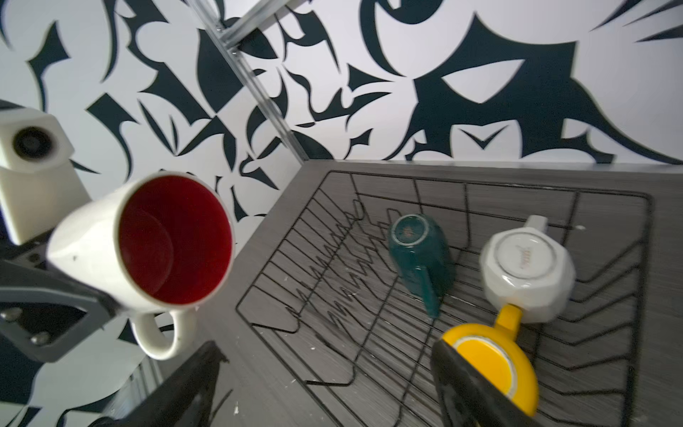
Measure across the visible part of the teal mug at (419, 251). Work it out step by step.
True size ≈ 12.8 cm
Edge pixels: (403, 216), (441, 296)
Size in pixels = √((441 - 403)² + (296 - 216)²) = 89 px
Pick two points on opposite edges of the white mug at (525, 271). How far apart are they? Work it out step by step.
True size ≈ 10.0 cm
Edge pixels: (504, 231), (550, 319)
Size in pixels = √((550 - 504)² + (319 - 231)²) = 99 px
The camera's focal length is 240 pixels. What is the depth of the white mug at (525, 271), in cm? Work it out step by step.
Depth = focal length · true size / size in pixels = 240 · 10.0 / 99 = 24.2 cm
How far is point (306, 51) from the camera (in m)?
0.570
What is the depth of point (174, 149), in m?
0.646
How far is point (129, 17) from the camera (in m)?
0.546
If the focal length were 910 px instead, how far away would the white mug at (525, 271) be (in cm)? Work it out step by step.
Depth = focal length · true size / size in pixels = 910 · 10.0 / 99 = 91.9 cm
